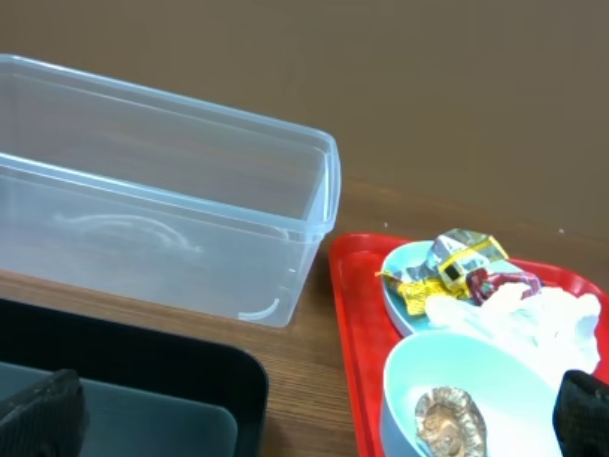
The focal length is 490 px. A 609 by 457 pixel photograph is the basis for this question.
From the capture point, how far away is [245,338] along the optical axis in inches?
13.57

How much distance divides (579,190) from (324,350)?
459 mm

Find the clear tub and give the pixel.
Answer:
(102, 191)

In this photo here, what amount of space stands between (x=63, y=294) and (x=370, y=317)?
0.747 ft

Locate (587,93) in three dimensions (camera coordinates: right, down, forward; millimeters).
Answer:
(336, -161, 557)

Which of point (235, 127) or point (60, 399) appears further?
point (235, 127)

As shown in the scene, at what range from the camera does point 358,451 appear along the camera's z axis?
274 mm

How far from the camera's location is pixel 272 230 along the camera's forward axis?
0.989ft

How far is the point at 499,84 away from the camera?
21.98 inches

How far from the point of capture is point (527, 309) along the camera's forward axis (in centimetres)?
35.1

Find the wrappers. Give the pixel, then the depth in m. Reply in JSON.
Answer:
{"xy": [461, 259], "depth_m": 0.409}

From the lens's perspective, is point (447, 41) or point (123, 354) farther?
point (447, 41)

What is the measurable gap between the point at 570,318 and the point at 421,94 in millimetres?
323

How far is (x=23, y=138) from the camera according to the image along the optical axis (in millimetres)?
462

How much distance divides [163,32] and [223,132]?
19.1cm

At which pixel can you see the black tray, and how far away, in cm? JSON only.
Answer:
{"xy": [152, 435], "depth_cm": 26.3}

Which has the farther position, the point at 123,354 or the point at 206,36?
the point at 206,36

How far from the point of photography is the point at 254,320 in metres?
0.357

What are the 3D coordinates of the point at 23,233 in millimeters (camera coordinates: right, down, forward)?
(-184, 3, 322)

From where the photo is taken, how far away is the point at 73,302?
336 mm

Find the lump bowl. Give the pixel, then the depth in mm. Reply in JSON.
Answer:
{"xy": [473, 400], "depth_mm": 287}
